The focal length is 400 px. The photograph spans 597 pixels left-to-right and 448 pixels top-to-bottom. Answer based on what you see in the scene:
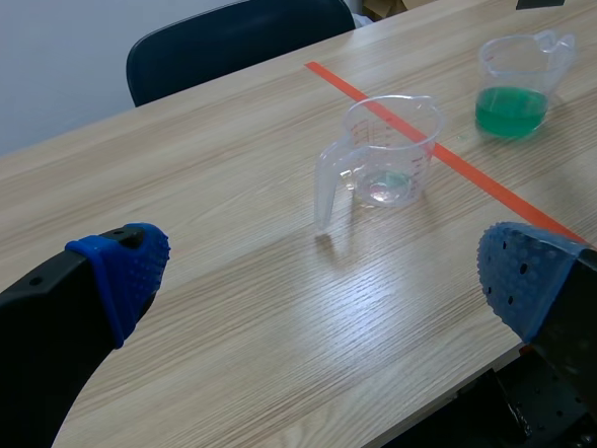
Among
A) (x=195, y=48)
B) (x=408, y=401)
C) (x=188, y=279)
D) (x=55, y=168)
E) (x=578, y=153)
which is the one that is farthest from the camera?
(x=195, y=48)

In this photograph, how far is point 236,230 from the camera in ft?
1.391

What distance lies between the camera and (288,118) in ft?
1.845

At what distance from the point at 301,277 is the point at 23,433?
306 millimetres

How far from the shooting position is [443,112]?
52.4cm

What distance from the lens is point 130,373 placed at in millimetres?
326

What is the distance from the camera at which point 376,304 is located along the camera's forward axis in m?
0.342

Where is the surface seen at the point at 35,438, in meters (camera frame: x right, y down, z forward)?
(-0.049, 0.040, 0.072)

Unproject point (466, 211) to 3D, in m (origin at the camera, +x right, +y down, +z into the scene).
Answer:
(0.168, -0.013, 0.400)

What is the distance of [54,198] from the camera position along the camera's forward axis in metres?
0.504

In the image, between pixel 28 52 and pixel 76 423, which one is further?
pixel 28 52

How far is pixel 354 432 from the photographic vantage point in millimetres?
275

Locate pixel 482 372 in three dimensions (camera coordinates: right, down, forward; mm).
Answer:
(139, 112, 299)

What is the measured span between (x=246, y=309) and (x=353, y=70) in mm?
448

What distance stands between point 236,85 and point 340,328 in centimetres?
47.0

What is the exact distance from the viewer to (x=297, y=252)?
39.2cm

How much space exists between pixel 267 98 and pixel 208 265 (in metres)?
0.319

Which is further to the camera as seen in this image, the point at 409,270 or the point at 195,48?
the point at 195,48

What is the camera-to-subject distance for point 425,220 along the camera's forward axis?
39.9cm

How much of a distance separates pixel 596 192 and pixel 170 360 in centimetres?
43.3

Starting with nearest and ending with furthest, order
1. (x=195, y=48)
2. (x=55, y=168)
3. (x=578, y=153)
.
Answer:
(x=578, y=153), (x=55, y=168), (x=195, y=48)

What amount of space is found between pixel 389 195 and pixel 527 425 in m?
0.312

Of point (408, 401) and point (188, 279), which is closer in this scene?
point (408, 401)
